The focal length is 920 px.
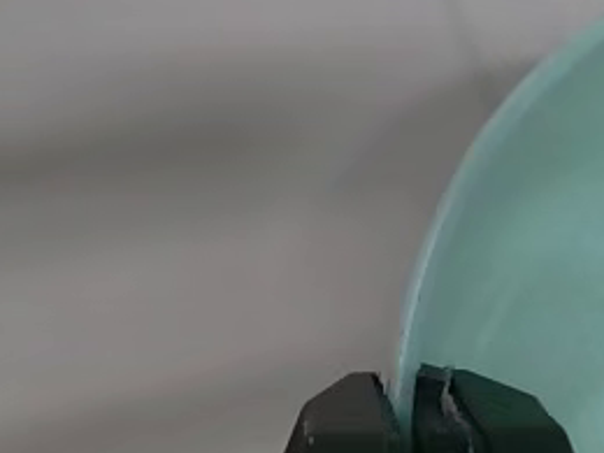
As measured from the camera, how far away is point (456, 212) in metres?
0.116

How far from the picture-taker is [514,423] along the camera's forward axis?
0.255 ft

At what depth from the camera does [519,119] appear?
0.373 feet

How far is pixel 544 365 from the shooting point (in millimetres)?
127

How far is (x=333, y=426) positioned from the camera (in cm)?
7.7

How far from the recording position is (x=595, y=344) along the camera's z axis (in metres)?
0.131

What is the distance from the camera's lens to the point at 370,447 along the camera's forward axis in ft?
0.240

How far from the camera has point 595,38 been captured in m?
0.114

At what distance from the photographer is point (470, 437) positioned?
0.077 m
